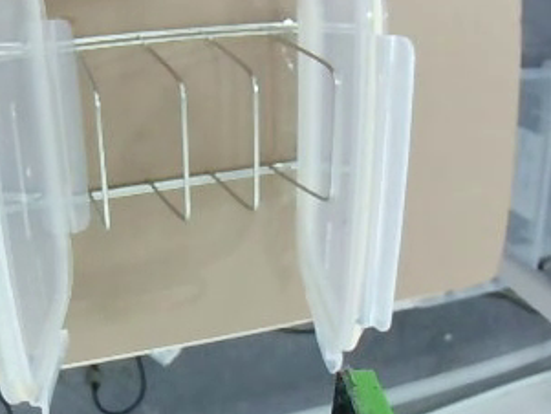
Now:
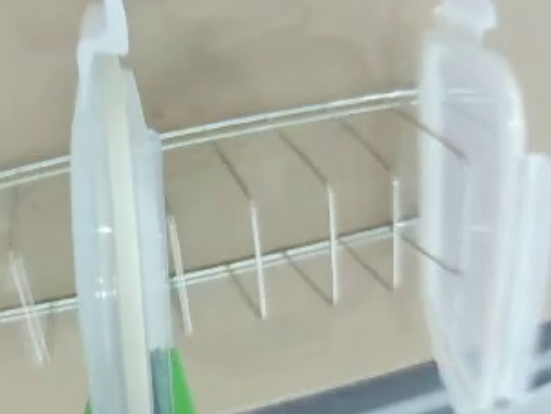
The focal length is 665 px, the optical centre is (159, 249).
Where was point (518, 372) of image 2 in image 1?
[383, 295]
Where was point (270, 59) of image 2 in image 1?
out of view
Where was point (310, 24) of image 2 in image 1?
out of view
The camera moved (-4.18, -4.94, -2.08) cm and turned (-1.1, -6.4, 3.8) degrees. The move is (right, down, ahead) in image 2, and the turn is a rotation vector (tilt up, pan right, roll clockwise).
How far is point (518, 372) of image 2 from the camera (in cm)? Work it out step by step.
In image 1: (383, 295)
Lens distortion: too large to triangulate
Estimated depth ≈ 27.6 cm
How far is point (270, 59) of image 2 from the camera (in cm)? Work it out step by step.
In image 1: out of view, so can't triangulate
Estimated depth ≈ 36.7 cm
